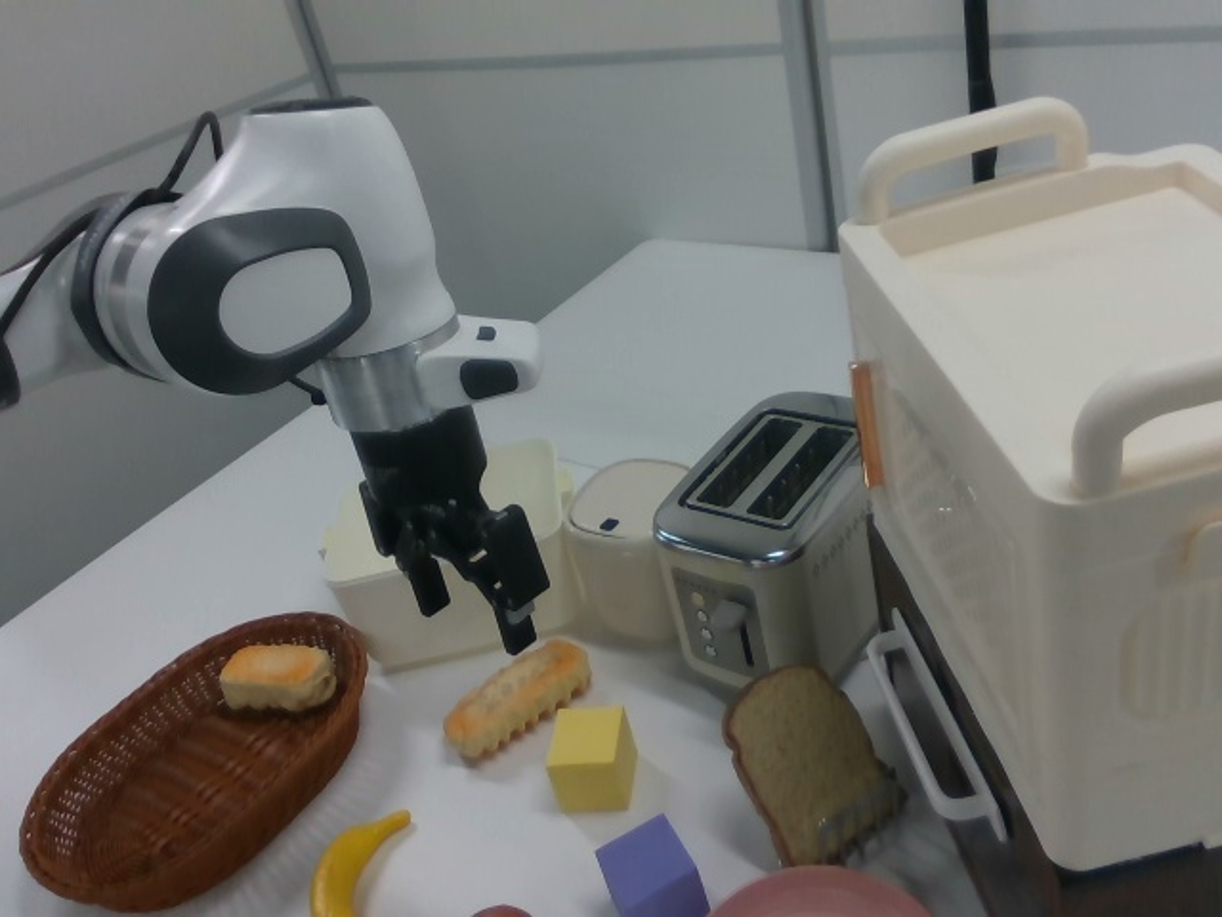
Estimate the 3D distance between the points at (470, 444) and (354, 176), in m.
0.173
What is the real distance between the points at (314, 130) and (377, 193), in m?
0.044
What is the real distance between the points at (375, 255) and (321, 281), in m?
0.044
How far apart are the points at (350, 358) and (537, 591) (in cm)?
17.8
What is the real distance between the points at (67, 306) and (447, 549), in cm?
25.0
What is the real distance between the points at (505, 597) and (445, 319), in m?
0.173
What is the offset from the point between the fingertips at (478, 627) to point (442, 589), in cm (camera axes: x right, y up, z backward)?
-2.8, 2.2, -2.8
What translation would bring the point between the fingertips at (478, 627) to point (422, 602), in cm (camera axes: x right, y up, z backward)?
-4.0, 1.4, -1.8
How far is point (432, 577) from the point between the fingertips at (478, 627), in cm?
5.0
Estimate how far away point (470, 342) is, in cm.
65.6
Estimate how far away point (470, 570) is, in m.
0.705
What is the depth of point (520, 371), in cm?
65.4
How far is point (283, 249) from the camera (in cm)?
56.2
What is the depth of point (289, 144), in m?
0.583
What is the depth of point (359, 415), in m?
0.655
